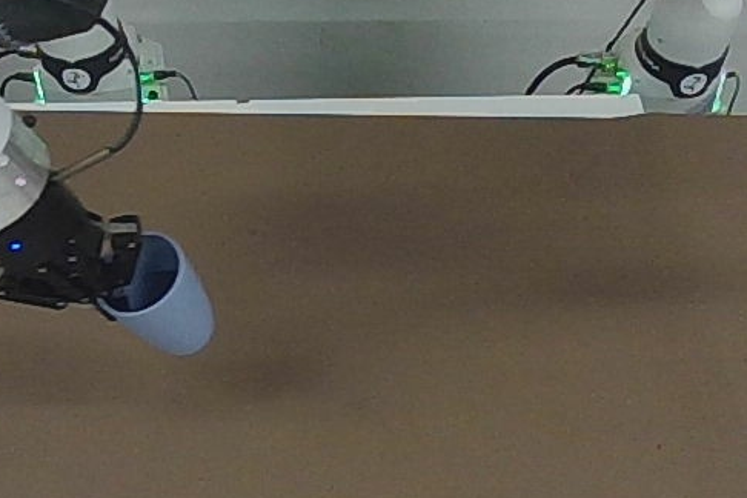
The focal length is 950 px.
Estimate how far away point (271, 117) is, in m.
1.24
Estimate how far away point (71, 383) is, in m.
1.00
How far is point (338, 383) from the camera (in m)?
1.01
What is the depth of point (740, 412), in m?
0.99
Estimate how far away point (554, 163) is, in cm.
120.6
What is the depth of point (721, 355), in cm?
102.8
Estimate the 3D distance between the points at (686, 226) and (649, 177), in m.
0.09
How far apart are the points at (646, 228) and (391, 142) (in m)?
0.34
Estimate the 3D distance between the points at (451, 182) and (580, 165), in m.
0.17
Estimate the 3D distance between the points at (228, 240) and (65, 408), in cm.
27.3
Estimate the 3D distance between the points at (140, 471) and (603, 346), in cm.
51.0
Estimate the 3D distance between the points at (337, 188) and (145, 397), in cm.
35.6
